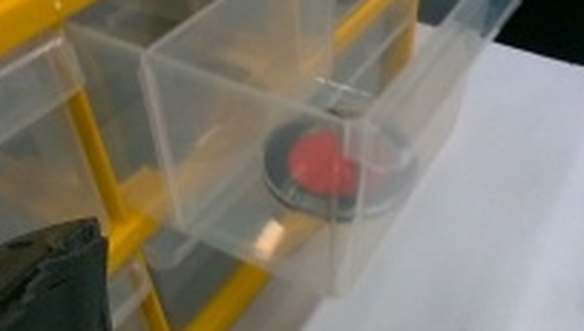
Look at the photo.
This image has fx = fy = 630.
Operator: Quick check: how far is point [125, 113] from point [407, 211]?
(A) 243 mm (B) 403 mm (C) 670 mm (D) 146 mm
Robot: (A)
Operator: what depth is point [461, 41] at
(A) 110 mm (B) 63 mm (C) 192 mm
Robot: (C)
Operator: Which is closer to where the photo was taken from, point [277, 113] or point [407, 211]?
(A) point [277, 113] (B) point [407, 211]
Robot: (A)
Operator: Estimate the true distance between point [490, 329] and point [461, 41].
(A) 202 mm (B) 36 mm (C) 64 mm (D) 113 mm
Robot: (A)
